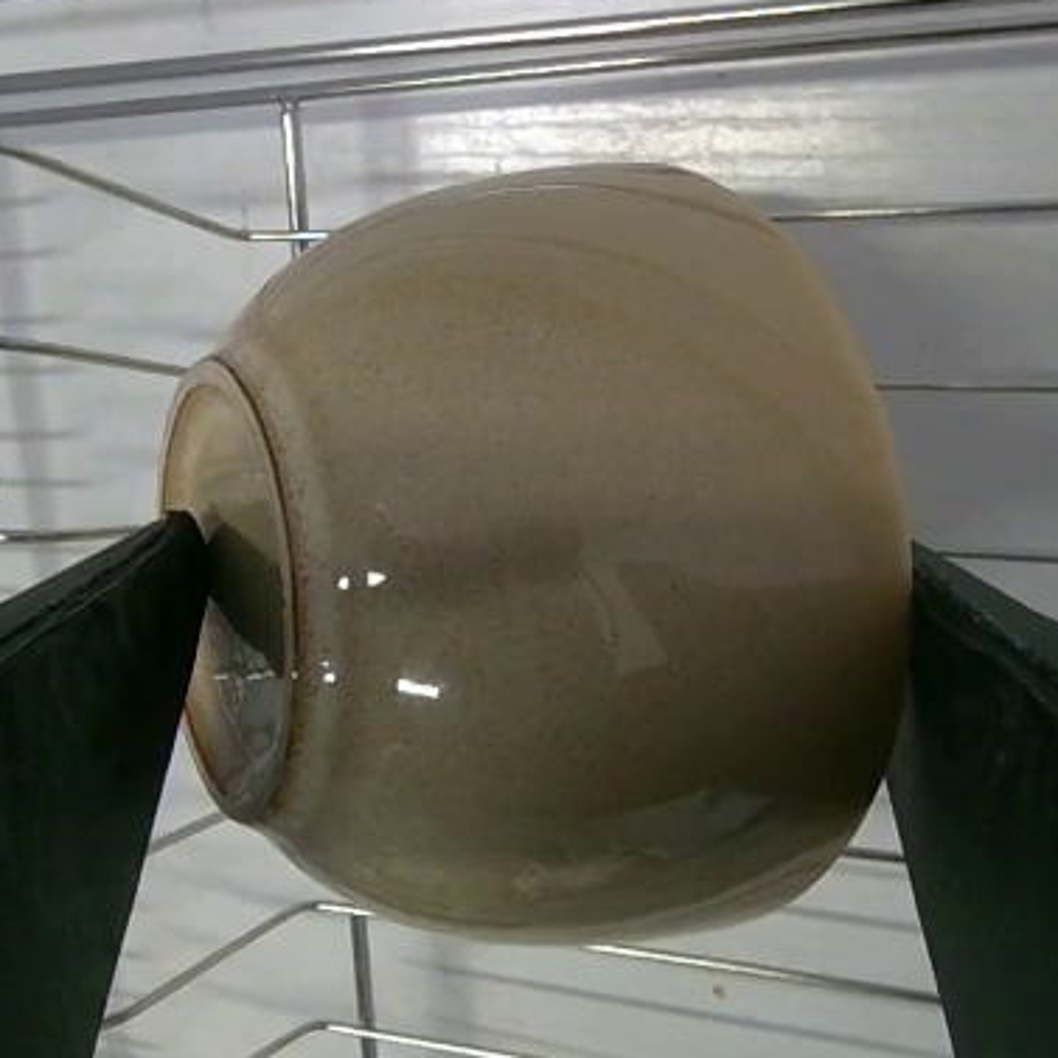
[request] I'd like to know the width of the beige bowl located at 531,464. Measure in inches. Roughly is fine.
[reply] I'd estimate 3 in.
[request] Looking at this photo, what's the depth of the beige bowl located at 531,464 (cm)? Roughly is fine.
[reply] Its depth is about 12 cm.
